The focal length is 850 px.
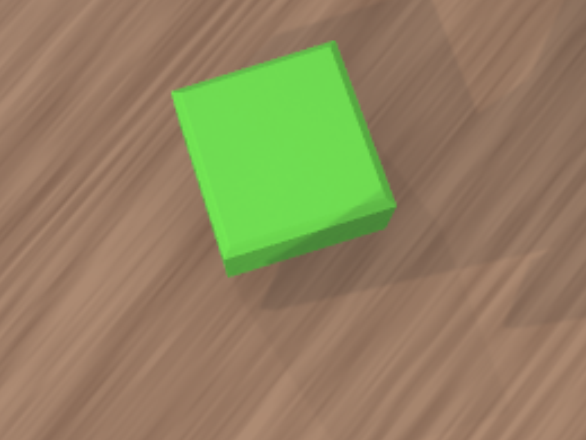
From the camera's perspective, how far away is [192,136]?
0.123 m

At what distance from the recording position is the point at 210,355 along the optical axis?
128 mm

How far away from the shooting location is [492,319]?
13.1cm

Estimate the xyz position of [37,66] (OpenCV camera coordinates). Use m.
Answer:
(-0.043, -0.026, 0.141)

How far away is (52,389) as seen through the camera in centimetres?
12.6

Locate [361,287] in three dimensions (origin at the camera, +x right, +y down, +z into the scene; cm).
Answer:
(1.0, 1.1, 13.2)

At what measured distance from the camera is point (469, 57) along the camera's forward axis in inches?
5.63

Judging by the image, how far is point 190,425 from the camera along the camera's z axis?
0.125 metres

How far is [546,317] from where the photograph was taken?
0.132m

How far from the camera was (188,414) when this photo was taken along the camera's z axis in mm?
126
